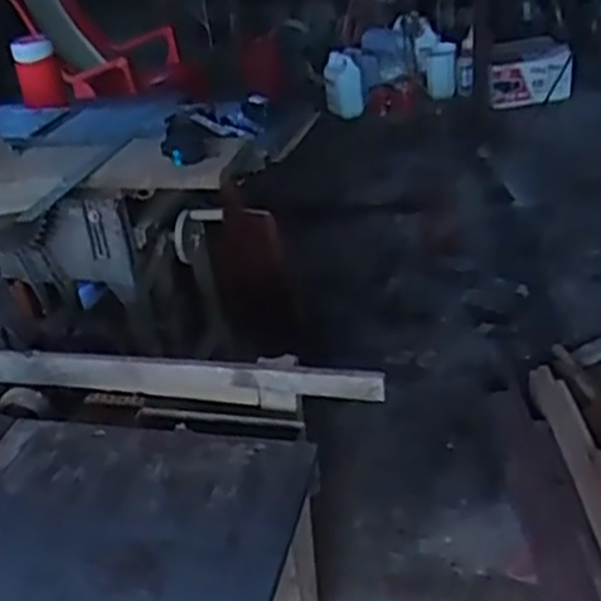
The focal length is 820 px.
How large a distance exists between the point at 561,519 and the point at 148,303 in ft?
3.212

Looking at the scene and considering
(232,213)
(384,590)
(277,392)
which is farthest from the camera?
(232,213)

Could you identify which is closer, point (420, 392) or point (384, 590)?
point (384, 590)

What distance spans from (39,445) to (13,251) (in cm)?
79.7

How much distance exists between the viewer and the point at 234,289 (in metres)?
2.003

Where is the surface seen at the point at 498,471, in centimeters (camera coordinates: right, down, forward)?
(41.4, 36.2, 177.6)

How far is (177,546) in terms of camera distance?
0.937m

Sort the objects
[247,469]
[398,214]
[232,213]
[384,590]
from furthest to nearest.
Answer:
[398,214] → [232,213] → [384,590] → [247,469]

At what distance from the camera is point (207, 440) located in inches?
42.97

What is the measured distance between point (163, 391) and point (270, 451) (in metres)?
0.229

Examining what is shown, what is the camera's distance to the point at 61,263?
179.0 cm

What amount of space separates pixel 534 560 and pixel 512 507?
0.136m

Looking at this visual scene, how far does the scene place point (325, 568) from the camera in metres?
1.632

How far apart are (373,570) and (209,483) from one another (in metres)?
0.738

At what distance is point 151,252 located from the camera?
6.013 ft

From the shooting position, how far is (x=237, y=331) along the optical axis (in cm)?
206.0

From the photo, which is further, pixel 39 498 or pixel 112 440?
pixel 112 440

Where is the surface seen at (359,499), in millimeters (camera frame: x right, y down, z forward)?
(126, 429, 1785)

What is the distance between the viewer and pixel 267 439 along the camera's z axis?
3.597 ft

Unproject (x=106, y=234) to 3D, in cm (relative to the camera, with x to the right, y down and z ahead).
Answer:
(-41.2, -13.9, 172.7)

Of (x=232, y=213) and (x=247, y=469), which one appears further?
(x=232, y=213)

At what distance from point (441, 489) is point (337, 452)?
240 mm

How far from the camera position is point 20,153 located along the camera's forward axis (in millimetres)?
1637
